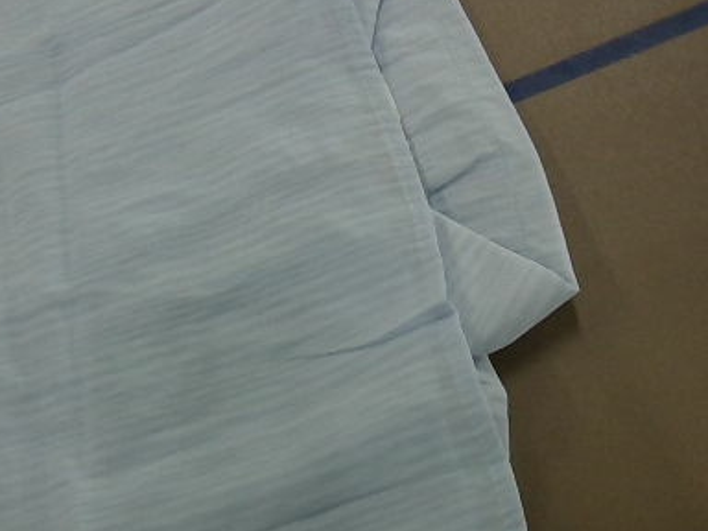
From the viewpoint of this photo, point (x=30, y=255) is 368 millimetres away.
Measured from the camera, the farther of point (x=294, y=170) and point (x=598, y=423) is point (x=294, y=170).
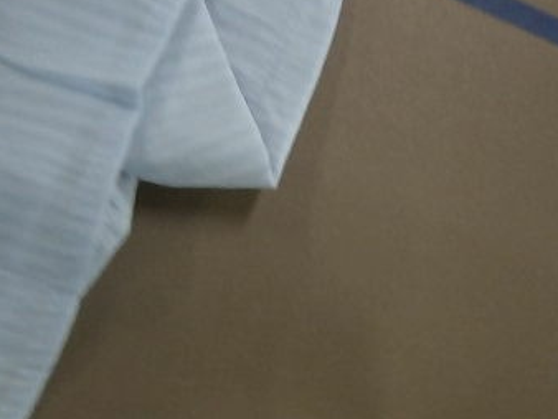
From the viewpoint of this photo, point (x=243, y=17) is 238 millimetres away.
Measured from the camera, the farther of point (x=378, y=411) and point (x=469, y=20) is point (x=469, y=20).
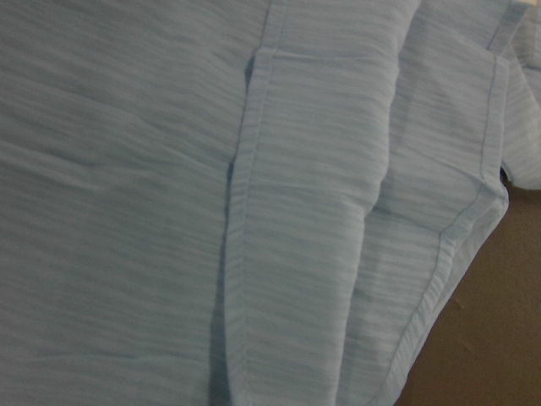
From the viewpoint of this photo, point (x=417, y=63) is 190 millimetres away.
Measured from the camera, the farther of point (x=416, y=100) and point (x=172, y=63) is point (x=416, y=100).
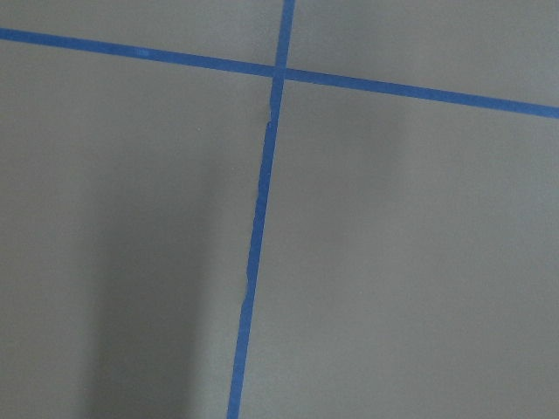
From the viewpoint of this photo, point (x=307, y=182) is 356 millimetres away.
